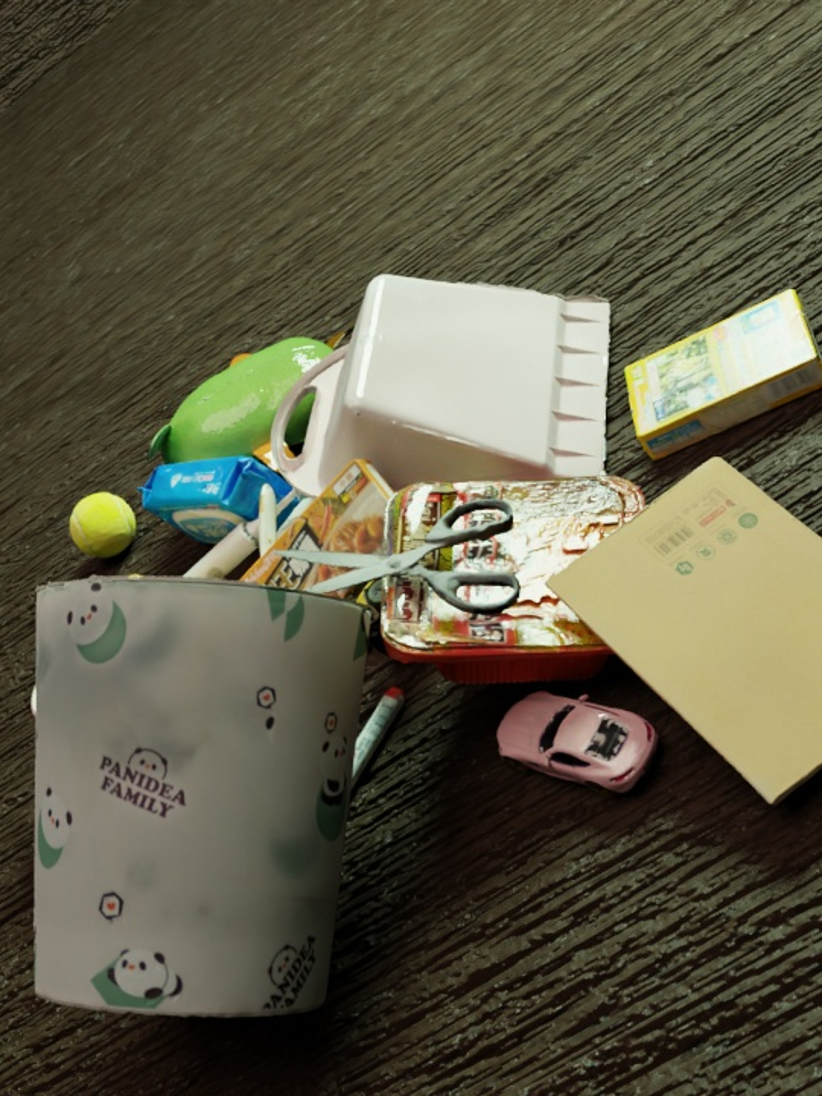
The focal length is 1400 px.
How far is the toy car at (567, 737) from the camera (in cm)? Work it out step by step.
Endpoints: (503, 717), (650, 761)
Physical size ≈ 10.0 cm
Size in pixels = √((650 − 503)² + (761 − 717)²) = 153 px
Depth = focal length × physical size / size in pixels = 1400 × 10.0 / 153 = 91.5 cm
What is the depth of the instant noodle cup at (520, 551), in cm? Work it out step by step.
Endpoints: (388, 508), (643, 508)
Physical size ≈ 17.6 cm
Size in pixels = 643 − 388 = 255 px
Depth = focal length × physical size / size in pixels = 1400 × 17.6 / 255 = 96.6 cm
